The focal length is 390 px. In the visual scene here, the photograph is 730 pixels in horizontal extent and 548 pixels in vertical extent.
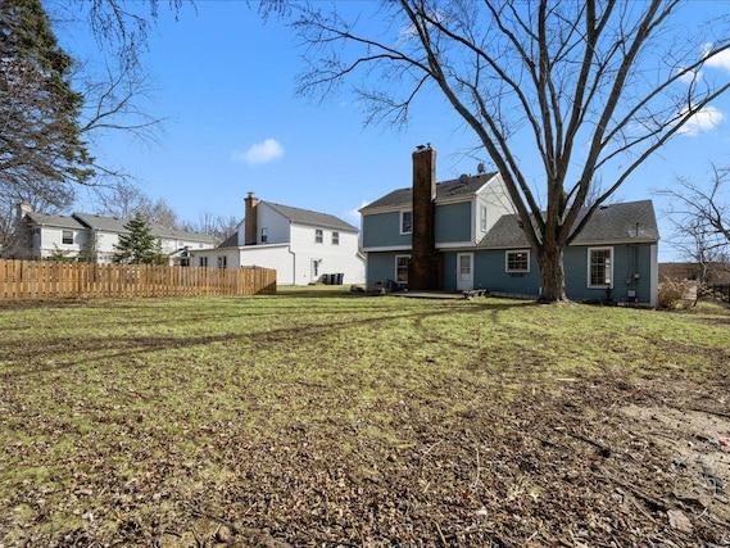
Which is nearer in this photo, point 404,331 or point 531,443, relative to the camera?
point 531,443

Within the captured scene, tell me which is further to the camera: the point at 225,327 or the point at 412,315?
the point at 412,315

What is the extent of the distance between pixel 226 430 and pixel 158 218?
53040 millimetres

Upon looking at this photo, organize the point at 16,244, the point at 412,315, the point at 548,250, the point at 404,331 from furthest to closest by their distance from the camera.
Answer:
the point at 16,244, the point at 548,250, the point at 412,315, the point at 404,331

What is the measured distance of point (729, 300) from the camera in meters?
18.6

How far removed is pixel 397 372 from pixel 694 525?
9.91ft

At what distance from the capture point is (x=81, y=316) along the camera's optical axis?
28.1 feet

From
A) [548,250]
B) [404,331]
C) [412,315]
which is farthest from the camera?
[548,250]

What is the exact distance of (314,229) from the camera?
3163 cm

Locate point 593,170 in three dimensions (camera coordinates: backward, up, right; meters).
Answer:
(-12.36, 3.29, 7.23)

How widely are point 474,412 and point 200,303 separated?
36.0 ft

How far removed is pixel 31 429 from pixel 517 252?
1815cm

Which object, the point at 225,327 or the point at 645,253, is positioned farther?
the point at 645,253

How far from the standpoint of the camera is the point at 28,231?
32.7 meters

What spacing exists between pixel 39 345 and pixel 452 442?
584 cm

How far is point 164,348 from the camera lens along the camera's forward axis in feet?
18.3

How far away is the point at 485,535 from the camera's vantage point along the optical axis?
2.02m

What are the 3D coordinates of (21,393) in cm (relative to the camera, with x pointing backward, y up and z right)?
(-358, -113, -324)

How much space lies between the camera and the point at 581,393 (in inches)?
168

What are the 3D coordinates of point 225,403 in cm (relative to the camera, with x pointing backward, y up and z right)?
(-363, -123, -132)

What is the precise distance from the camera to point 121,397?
3.63 metres

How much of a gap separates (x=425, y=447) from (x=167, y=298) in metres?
14.2

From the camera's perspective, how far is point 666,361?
5.73 meters
